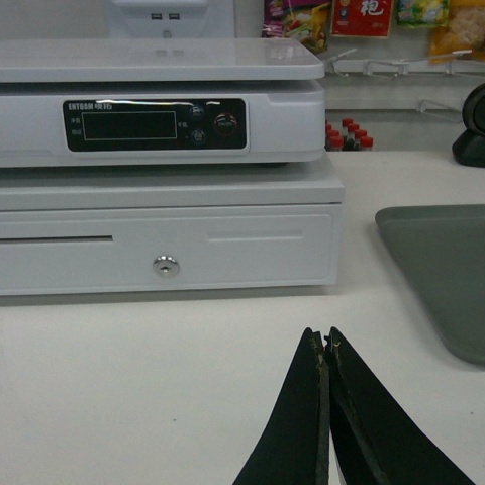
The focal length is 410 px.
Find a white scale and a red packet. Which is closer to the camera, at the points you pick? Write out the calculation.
White scale: at (119, 157), depth ~ 31.4 cm
Red packet: at (356, 17), depth ~ 105.8 cm
Compare the depths: 31.4 < 105.8
Closer to the camera: white scale
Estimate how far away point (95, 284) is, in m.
0.367
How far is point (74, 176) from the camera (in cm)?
35.1
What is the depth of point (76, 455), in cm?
25.3
